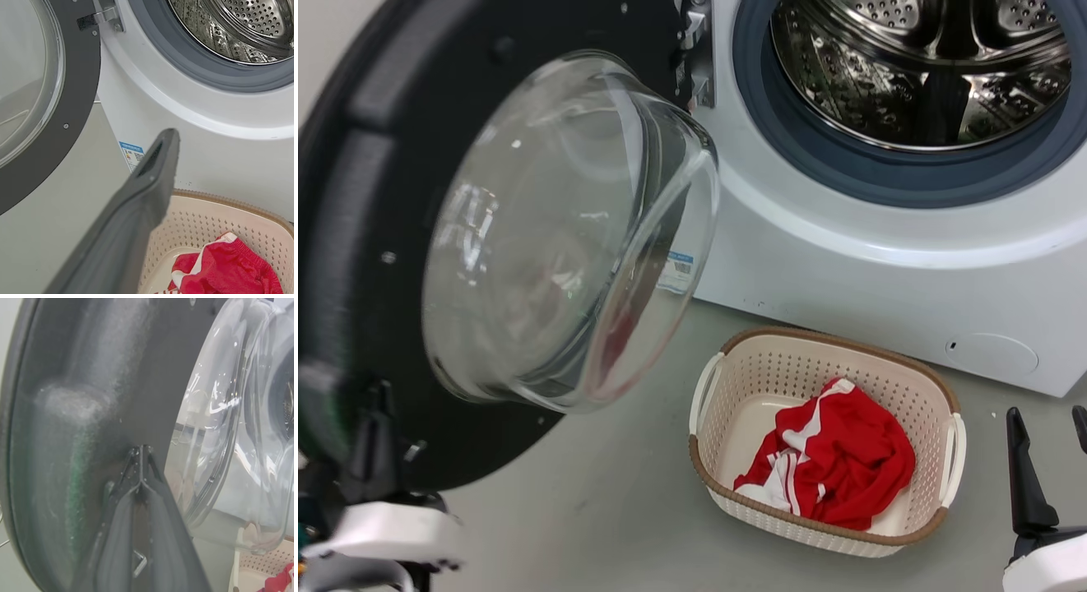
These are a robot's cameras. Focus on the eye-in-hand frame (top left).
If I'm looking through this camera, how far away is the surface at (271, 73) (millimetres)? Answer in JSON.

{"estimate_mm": 406}

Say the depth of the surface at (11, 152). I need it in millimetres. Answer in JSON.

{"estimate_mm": 500}

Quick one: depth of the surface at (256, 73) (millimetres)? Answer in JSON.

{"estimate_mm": 430}

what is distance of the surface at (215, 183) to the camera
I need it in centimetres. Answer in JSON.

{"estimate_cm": 62.9}

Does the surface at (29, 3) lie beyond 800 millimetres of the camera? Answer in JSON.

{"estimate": false}

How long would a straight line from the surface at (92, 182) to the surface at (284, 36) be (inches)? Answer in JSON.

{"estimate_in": 25.5}

